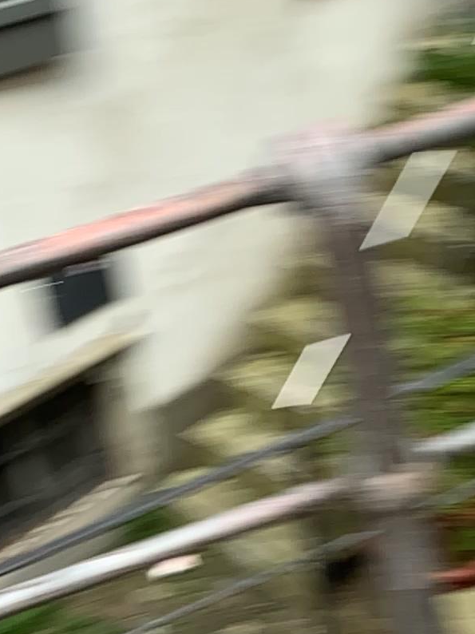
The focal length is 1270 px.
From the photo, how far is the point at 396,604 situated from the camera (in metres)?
1.26

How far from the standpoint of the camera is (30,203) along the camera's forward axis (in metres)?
4.92

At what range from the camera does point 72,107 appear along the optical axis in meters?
4.95

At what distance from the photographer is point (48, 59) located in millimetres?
4794
